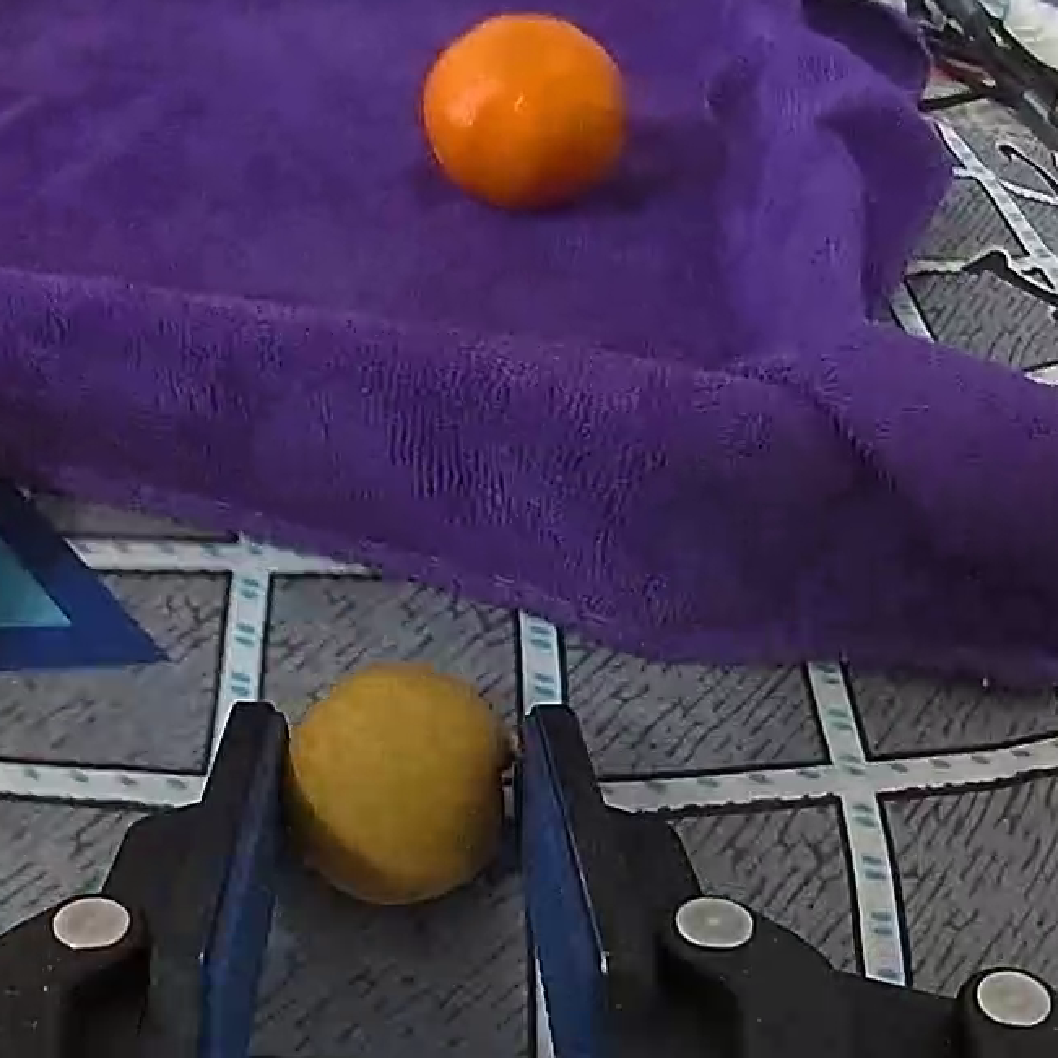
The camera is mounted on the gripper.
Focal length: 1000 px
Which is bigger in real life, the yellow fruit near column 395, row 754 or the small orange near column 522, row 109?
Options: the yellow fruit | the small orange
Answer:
the small orange
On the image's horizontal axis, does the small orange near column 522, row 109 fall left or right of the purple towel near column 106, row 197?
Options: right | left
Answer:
right
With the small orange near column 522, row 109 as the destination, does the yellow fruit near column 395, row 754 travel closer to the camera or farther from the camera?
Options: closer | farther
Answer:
farther
